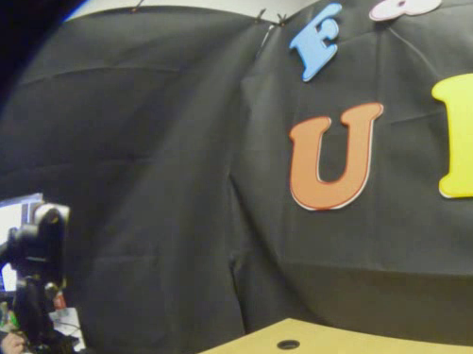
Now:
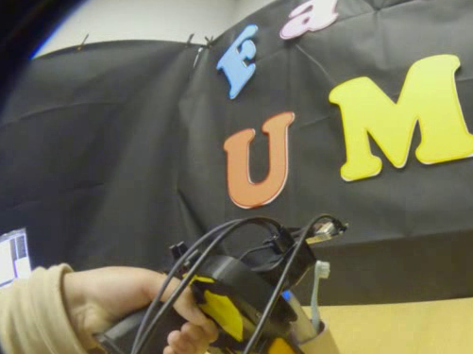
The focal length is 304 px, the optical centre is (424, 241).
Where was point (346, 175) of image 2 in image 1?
[445, 189]
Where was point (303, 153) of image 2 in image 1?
[390, 155]
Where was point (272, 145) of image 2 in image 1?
[351, 140]
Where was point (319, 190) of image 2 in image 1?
[407, 202]
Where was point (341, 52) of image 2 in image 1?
[448, 42]
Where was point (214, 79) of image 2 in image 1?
[286, 59]
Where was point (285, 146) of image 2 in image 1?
[368, 143]
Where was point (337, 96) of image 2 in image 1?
[443, 92]
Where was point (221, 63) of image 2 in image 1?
[295, 42]
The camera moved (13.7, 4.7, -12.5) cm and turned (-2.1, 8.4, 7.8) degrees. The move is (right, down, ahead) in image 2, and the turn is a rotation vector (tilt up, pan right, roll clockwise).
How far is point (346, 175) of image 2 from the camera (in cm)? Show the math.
Match in image 1: (445, 189)
Lens distortion: too large to triangulate
Estimated depth ≈ 72.8 cm
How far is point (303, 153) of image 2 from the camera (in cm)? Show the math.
Match in image 1: (390, 155)
Lens distortion: too large to triangulate
Estimated depth ≈ 76.1 cm
